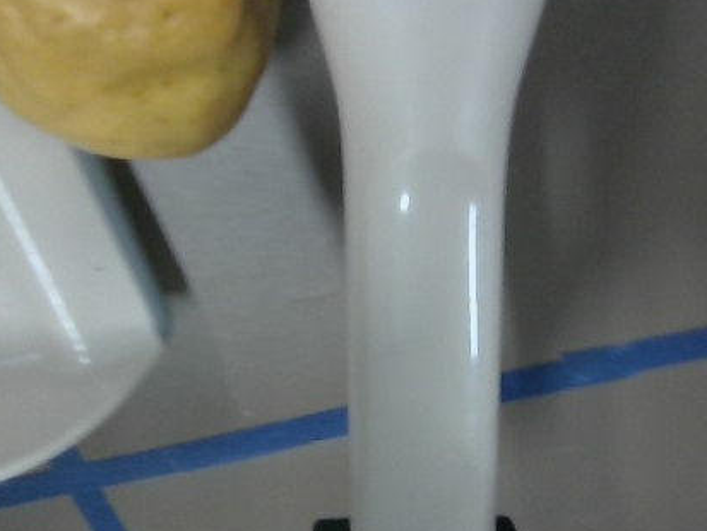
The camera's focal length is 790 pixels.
* **pixel (285, 55) camera depth:** 162 mm
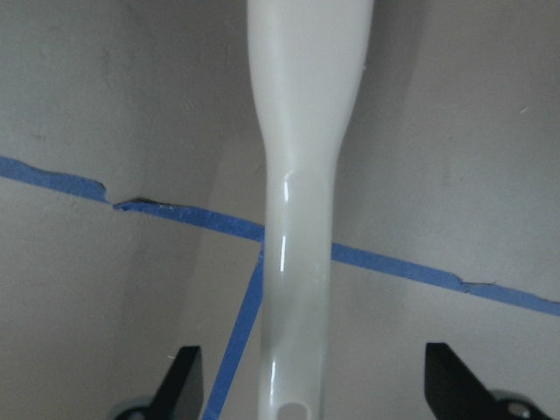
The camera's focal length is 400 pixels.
* **pixel (392, 105) camera depth:** 184 mm
